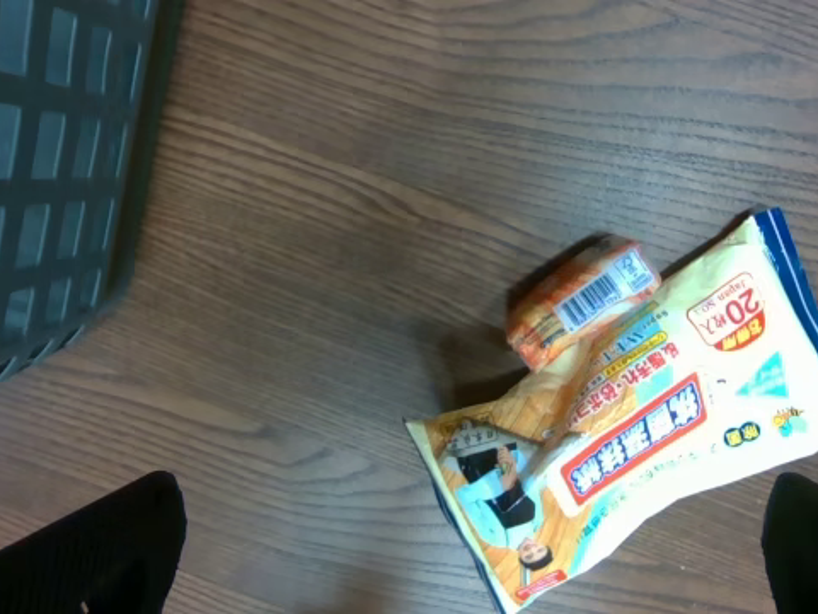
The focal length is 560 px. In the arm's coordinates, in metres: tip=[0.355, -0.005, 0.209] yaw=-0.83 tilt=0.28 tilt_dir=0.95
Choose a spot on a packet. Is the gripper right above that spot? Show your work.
Packet: at (697, 393)
Spot straight below the gripper: (486, 299)
Gap right in the image ≈ 0.110 m
Gap up in the image ≈ -0.041 m
Image right, in the arm's axes = (cos(yaw), sin(yaw)) = (cos(-0.83), sin(-0.83)) = (0.675, -0.738)
Image up, in the arm's axes = (-sin(yaw), cos(yaw)) = (0.738, 0.675)
Move = gap right × image right + gap up × image up = 0.110 × (0.675, -0.738) + (-0.041) × (0.738, 0.675) = (0.044, -0.109) m
Target = tip + move = (0.355, -0.005) + (0.044, -0.109) = (0.399, -0.114) m
Distance to move = √(0.044² + (-0.109)²) = 0.118 m
Lined up (within 0.02 m)? 0.118 ≥ 0.02, so no
